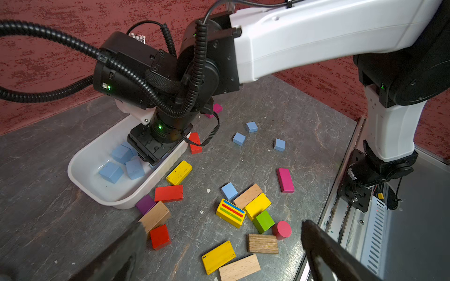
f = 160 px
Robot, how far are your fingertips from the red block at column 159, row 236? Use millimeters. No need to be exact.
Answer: My estimate: 257 mm.
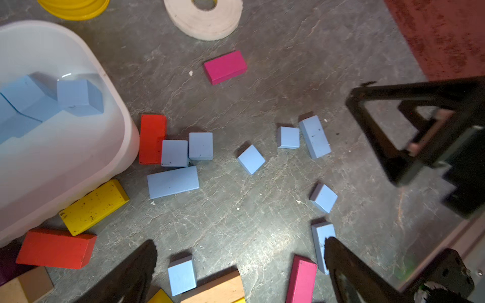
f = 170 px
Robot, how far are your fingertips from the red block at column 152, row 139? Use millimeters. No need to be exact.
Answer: My estimate: 180 mm.
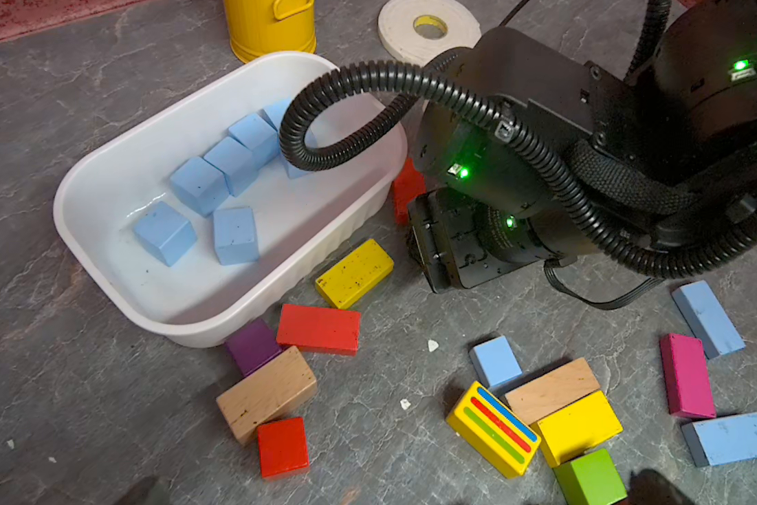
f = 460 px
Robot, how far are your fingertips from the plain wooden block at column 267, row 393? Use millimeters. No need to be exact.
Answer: My estimate: 235 mm.
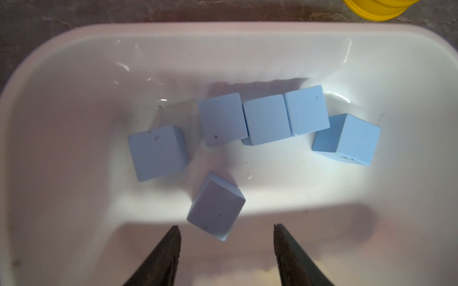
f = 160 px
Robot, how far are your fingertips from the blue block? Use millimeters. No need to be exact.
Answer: My estimate: 18 mm.
